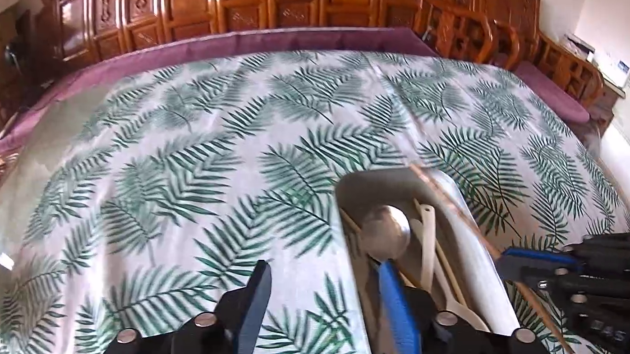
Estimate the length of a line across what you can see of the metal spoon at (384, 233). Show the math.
True size: about 4.8 cm
Opposite edges: (358, 233), (411, 233)
Size in the image = 411 - 358 = 53 px
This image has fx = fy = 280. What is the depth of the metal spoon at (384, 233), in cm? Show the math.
Distance from the camera = focal length * true size / size in the image = 280 * 4.8 / 53 = 25.4 cm
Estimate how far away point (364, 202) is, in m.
0.282
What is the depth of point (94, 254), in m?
0.229
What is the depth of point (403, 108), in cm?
43.2
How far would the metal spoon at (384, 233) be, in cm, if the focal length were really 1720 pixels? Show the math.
Distance from the camera = focal length * true size / size in the image = 1720 * 4.8 / 53 = 155.8 cm
